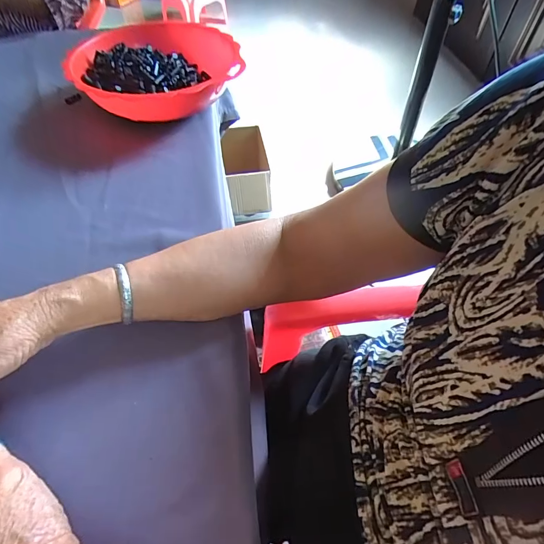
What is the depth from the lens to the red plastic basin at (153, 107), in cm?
54.6
